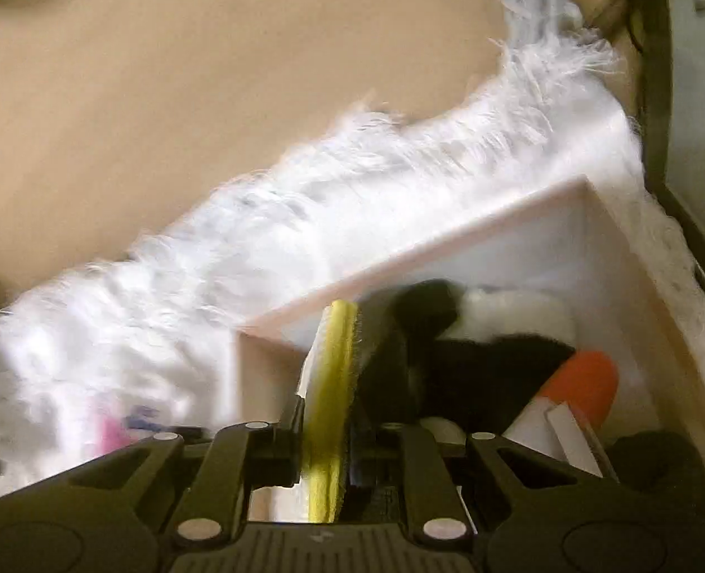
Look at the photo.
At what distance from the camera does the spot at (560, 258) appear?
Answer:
18.7 cm
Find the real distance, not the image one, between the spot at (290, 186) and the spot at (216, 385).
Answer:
13.2 cm
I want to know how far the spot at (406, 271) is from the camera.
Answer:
18.7 cm
